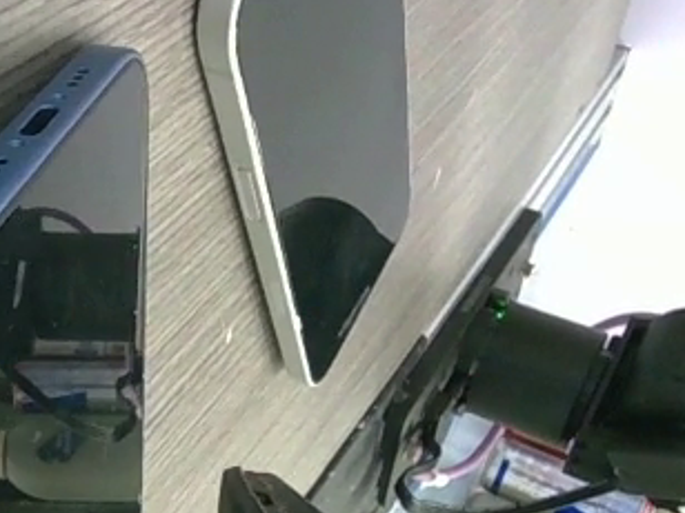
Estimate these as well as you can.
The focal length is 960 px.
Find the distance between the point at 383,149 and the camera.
Roughly 275 mm.
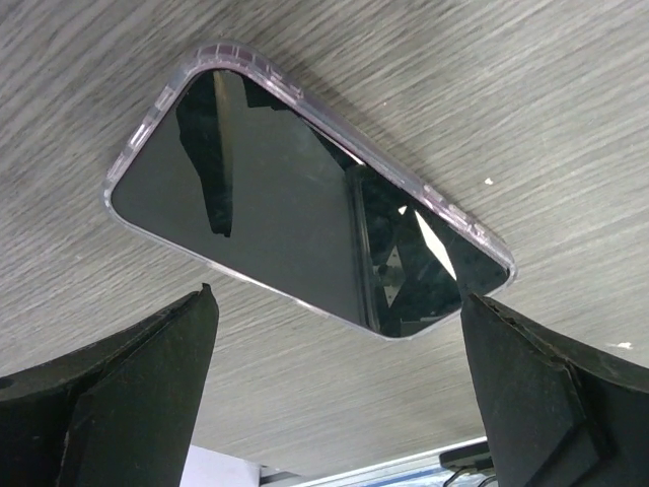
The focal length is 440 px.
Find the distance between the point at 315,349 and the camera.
Roughly 245 mm.
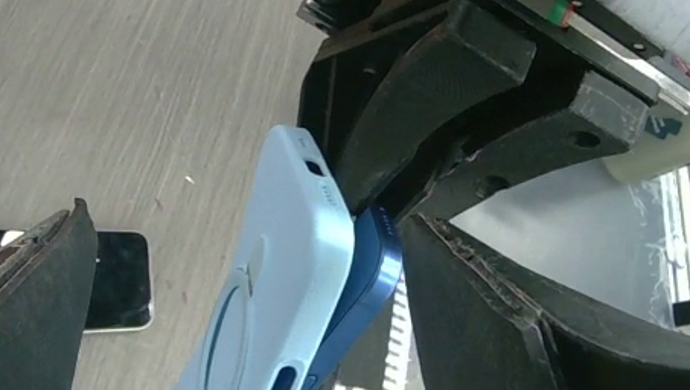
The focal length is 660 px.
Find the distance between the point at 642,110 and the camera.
Roughly 165 mm.
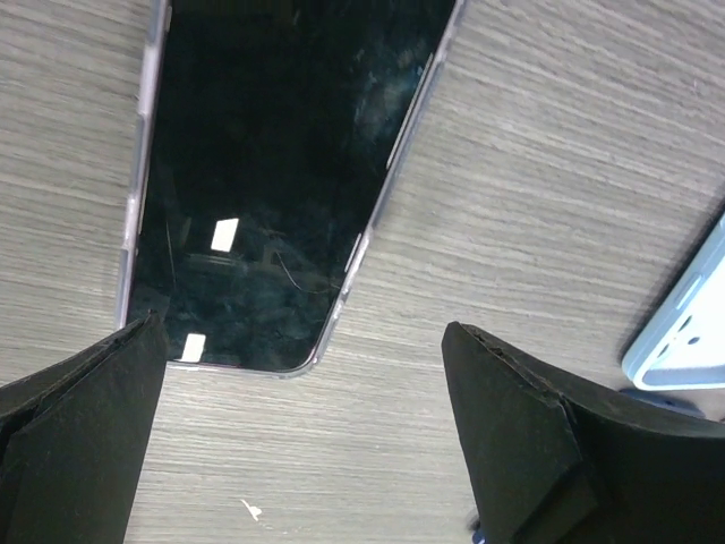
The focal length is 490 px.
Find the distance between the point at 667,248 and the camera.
Roughly 210 mm.
